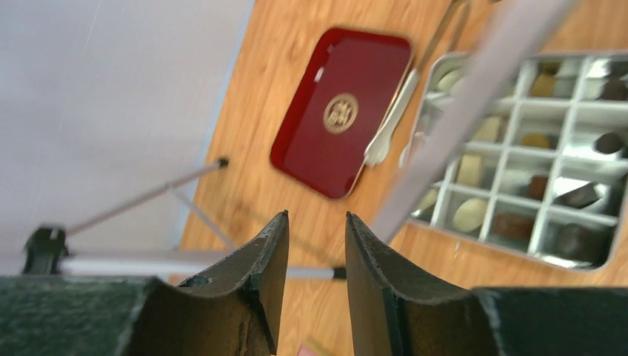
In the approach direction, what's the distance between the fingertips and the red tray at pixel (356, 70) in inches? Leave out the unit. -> 13.5
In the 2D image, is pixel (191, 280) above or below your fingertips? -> Below.
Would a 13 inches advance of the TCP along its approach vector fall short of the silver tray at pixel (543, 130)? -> No.
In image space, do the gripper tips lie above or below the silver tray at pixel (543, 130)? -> Below.
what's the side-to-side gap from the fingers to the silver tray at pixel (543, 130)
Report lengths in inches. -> right 8.4
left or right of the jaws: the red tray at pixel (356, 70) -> right
